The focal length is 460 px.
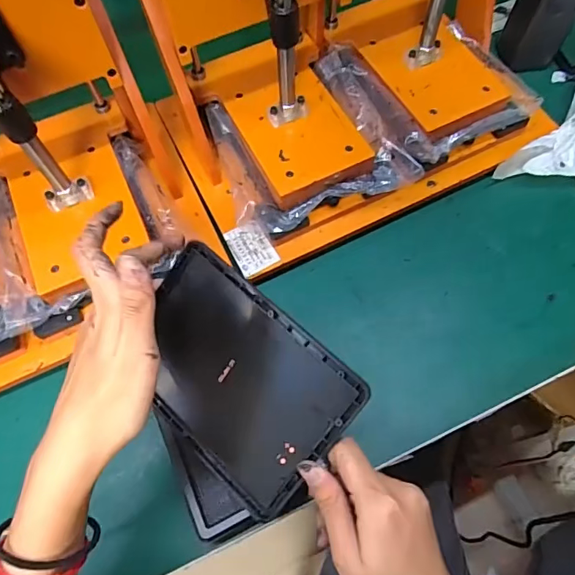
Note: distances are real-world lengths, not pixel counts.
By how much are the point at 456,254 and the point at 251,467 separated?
0.290 meters

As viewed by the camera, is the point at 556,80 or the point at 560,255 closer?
the point at 560,255

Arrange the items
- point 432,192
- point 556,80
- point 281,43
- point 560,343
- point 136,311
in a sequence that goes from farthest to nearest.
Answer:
point 556,80, point 432,192, point 560,343, point 281,43, point 136,311

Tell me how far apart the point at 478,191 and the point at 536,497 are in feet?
2.877

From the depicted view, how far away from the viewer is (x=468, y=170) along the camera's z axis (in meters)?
0.474

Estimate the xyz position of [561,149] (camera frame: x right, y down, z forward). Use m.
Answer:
(0.287, -0.145, 0.480)

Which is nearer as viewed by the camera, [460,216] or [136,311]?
[136,311]

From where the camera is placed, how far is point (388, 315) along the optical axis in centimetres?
43.5

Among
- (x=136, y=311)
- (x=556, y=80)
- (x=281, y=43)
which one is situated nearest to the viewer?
(x=136, y=311)

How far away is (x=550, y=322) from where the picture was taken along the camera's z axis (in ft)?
1.404

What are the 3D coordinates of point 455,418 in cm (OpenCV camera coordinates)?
(14.3, 11.2, 39.0)

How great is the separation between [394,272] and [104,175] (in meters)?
0.294

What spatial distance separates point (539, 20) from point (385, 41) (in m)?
0.171

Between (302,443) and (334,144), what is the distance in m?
0.284

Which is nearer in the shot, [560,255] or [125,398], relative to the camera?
[125,398]

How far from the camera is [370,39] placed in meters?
0.499

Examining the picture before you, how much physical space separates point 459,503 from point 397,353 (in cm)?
80.1

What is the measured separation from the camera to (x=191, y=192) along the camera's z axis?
478mm

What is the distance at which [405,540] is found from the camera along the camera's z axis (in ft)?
0.821

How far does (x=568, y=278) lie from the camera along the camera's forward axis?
44.8 centimetres

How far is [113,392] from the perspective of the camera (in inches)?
9.70

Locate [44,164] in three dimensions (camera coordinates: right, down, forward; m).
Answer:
(-0.201, -0.102, 0.381)

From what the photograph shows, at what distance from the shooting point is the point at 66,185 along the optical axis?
0.406m
